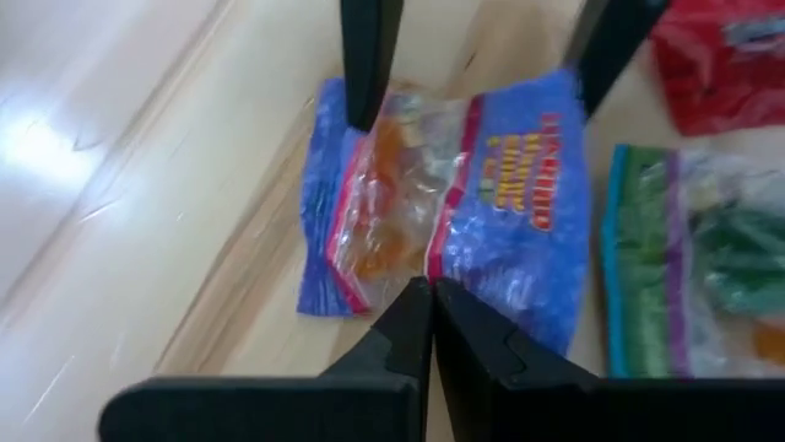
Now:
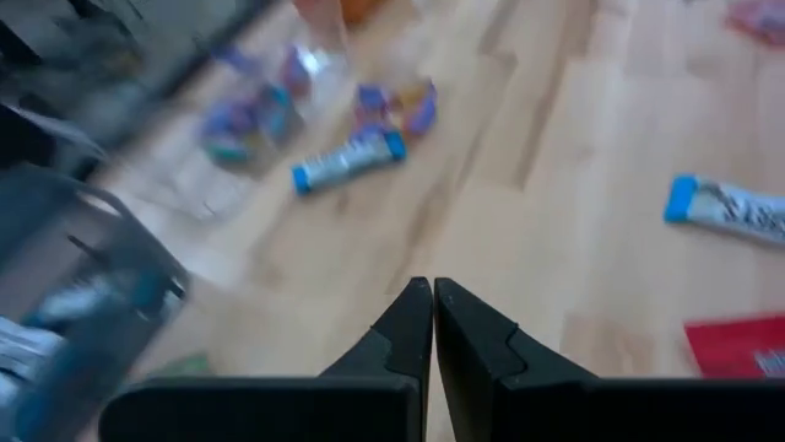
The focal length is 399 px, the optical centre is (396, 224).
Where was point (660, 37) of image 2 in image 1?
out of view
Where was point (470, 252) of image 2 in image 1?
out of view
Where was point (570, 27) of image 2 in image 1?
out of view
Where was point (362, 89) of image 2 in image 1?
out of view
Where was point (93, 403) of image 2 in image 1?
out of view
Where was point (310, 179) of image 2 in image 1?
out of view
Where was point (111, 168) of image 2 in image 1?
out of view
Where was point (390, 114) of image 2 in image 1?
out of view
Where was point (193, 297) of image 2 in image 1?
out of view
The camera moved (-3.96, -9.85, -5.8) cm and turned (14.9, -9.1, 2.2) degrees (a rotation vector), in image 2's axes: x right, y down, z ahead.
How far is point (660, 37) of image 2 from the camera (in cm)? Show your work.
Same point in image 1: out of view, so can't triangulate
Depth ~ 34.0 cm
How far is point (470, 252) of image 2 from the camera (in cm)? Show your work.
Same point in image 1: out of view, so can't triangulate
Depth ~ 25.7 cm
